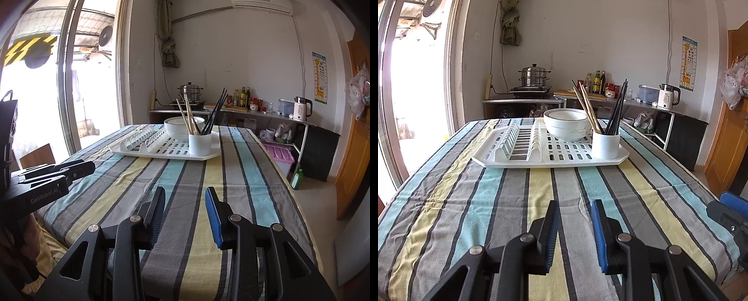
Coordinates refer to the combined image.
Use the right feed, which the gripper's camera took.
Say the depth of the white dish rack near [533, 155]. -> Roughly 370 millimetres.
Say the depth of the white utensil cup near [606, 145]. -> Roughly 385 millimetres.
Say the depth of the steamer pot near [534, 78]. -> Roughly 1424 millimetres.
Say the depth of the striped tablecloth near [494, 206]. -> Roughly 252 millimetres.
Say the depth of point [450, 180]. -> Roughly 306 millimetres.
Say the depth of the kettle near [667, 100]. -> Roughly 1253 millimetres.
